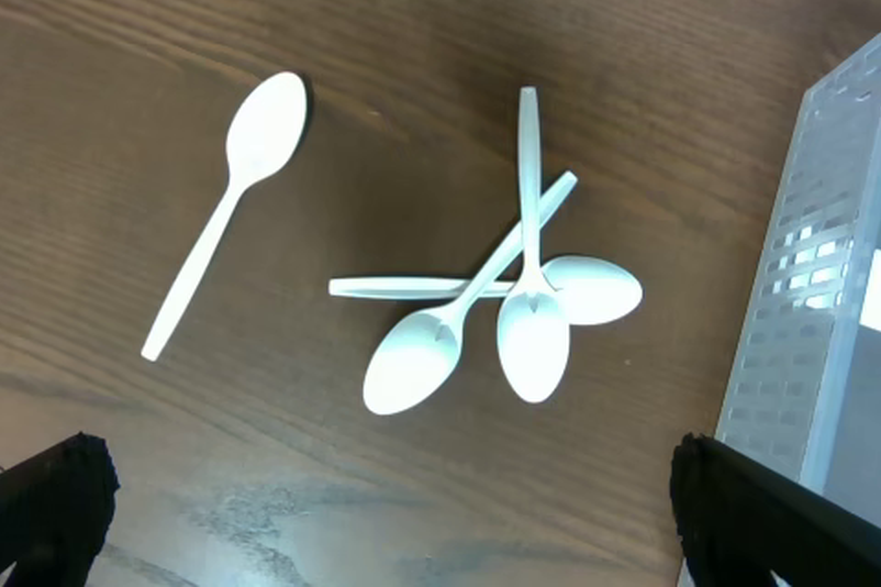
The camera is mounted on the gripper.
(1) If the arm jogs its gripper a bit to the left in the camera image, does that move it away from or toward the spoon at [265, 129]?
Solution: Toward
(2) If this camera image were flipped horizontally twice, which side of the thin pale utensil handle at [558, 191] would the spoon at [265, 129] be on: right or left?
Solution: Left
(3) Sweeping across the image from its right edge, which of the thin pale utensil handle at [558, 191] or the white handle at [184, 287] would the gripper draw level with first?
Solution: The thin pale utensil handle
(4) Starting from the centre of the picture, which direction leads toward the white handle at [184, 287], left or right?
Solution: Left
